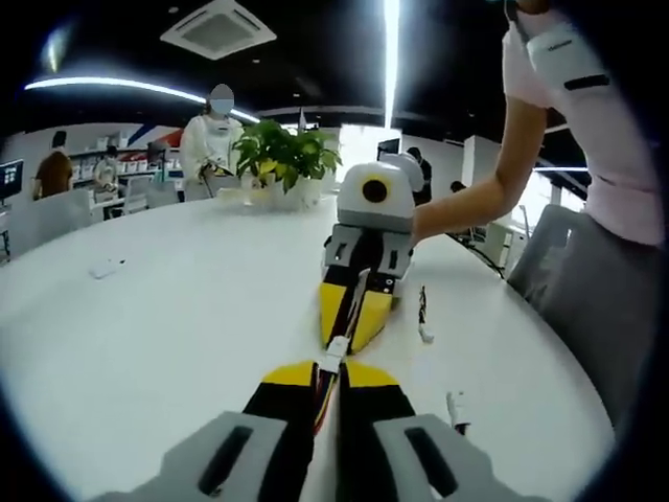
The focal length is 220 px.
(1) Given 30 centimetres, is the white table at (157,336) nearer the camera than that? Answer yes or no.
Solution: Yes
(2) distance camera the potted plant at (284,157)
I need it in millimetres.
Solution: 622
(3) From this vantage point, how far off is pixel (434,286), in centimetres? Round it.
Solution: 27
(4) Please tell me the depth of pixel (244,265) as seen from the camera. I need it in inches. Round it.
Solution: 11
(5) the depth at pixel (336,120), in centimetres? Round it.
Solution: 505
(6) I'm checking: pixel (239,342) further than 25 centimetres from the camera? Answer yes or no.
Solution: No
